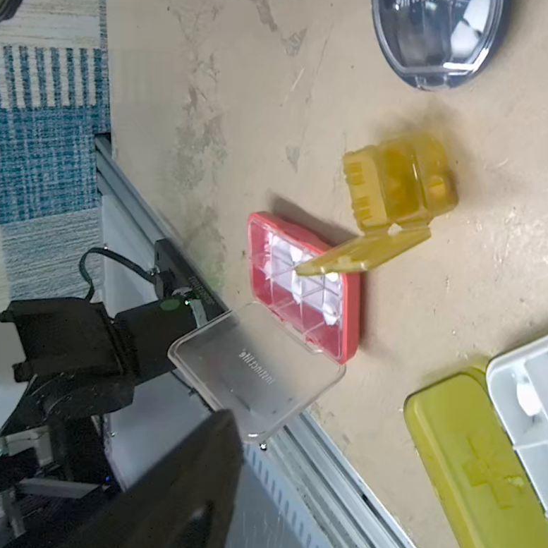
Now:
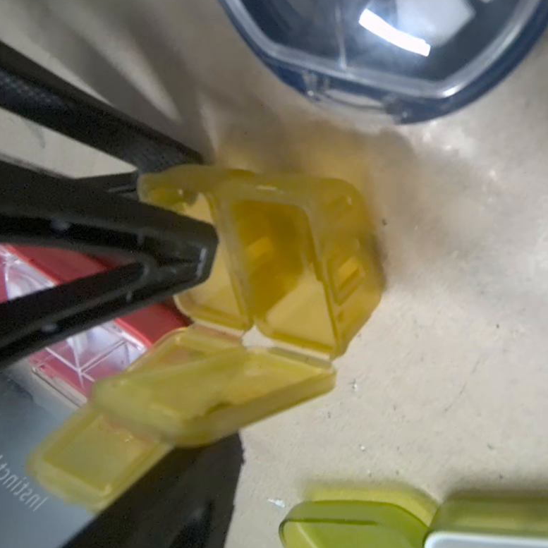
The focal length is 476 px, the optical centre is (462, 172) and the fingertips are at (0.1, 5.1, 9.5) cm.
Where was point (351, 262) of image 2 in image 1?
[437, 176]
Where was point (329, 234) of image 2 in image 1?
[426, 158]
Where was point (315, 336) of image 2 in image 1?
[420, 216]
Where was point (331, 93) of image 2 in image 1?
[427, 84]
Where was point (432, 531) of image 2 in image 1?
[489, 361]
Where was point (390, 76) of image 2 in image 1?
[448, 68]
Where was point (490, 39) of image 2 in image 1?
[482, 43]
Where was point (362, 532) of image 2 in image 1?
[451, 384]
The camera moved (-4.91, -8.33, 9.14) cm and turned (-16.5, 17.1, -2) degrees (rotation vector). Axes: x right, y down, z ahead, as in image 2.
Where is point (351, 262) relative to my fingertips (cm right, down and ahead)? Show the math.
In image 1: (437, 176)
Lens distortion: small
With the camera's turn undone = (437, 176) rotated by (16.5, -17.1, 2) degrees = (285, 26)
Shift in y = 26 - 262 = -236 px
Pixels from centre = 26 - 172 = -146 px
Depth = (focal length · move down - pixels from centre · move ahead) / shift = (476 · (-8.33) - (-146) · 9.14) / (-236) = (-3965.08 - (-1334.44)) / (-236) = -2630.64 / (-236) = 11.1 cm
Right of the camera = (x - centre x) · depth / focal length = (351 - 462) · 11.1 / 476 = -2.6 cm
Down from the camera = (y - centre y) · depth / focal length = (262 - 172) · 11.1 / 476 = 2.1 cm
Offset = (right, down, depth) - fingertips = (-2.6, 2.1, 11.1) - (0.1, 5.1, 9.5) = (-2.7, -3.0, 1.6) cm
Between the fingers? no
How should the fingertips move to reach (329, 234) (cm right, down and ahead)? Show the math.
In image 1: (426, 158)
Lens distortion: small
With the camera's turn undone = (426, 158) rotated by (16.5, -17.1, 2) degrees = (271, 4)
Shift in y = 4 - 234 = -230 px
Pixels from centre = 4 - 172 = -168 px
Depth = (focal length · move down - pixels from centre · move ahead) / shift = (476 · (-8.33) - (-168) · 9.14) / (-230) = (-3965.08 - (-1535.52)) / (-230) = -2429.56 / (-230) = 10.6 cm
Right of the camera = (x - centre x) · depth / focal length = (329 - 462) · 10.6 / 476 = -3.0 cm
Down from the camera = (y - centre y) · depth / focal length = (234 - 172) · 10.6 / 476 = 1.4 cm
Offset = (right, down, depth) - fingertips = (-3.0, 1.4, 10.6) - (0.1, 5.1, 9.5) = (-3.1, -3.7, 1.1) cm
Between the fingers? no
